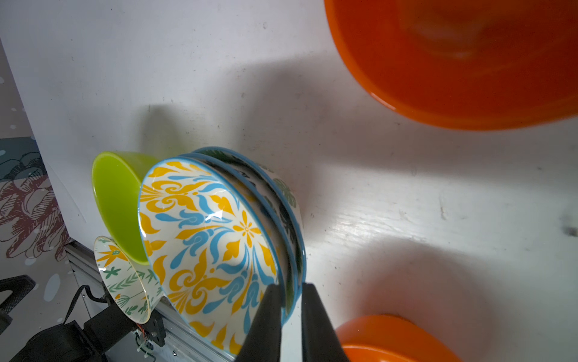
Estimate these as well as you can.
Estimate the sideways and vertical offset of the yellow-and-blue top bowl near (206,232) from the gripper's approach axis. 68 mm to the left and 20 mm down
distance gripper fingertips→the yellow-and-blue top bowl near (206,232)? roughly 96 mm
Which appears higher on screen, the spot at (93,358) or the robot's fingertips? the robot's fingertips
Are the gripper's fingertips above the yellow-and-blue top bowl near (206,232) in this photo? no
